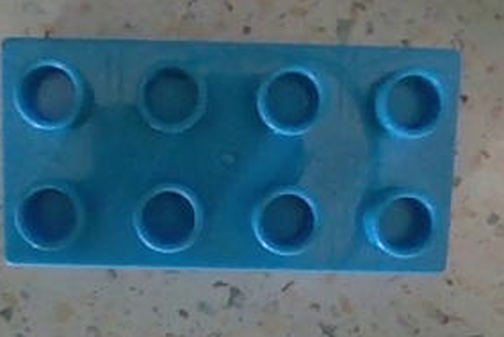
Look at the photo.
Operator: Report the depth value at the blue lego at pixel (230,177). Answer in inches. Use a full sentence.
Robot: From the viewpoint of this photo, the blue lego at pixel (230,177) is 3.8 inches away.
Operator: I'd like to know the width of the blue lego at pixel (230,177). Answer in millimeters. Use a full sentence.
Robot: The blue lego at pixel (230,177) is approximately 31 millimeters in width.
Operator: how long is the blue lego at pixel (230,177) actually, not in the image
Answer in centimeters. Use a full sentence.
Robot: At full length, the blue lego at pixel (230,177) measures close to 6.2 centimeters.
